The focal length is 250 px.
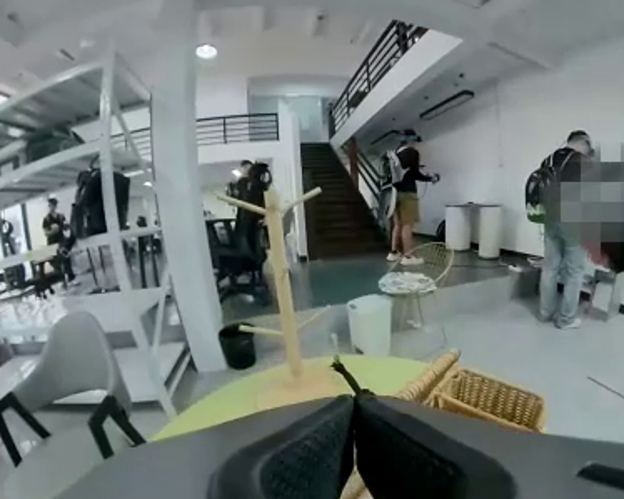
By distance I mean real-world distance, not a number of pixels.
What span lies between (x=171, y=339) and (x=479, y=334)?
244.7 cm

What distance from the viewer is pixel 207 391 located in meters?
1.475

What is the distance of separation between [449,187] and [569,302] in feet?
9.814

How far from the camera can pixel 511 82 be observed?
2.400 metres

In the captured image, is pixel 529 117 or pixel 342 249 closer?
pixel 529 117

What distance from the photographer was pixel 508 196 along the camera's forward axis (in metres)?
2.836

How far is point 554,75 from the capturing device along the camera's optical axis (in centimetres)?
179.8

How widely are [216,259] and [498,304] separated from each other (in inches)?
106.05

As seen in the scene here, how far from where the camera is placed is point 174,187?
146.6 centimetres

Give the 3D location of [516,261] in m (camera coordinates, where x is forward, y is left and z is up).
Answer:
(2.537, -2.537, -0.104)

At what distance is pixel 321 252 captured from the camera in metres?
3.798

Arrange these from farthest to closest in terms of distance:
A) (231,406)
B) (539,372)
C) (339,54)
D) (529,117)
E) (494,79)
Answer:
1. (339,54)
2. (494,79)
3. (529,117)
4. (539,372)
5. (231,406)

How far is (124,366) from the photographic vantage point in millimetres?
1432

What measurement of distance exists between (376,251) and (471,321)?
6.646 feet

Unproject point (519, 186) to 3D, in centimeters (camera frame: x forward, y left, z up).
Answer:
(261.9, -267.7, 90.3)

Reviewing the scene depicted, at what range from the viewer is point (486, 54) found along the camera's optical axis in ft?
7.059

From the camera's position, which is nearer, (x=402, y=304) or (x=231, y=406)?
(x=231, y=406)

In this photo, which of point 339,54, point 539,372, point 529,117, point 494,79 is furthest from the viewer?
point 339,54

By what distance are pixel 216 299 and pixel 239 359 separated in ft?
1.502

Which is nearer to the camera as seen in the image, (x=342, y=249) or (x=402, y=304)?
(x=402, y=304)

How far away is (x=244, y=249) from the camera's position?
6.359ft

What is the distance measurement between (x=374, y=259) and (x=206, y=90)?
645.7cm

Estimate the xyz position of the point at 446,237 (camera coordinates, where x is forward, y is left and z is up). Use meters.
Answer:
(3.612, -2.096, 0.213)
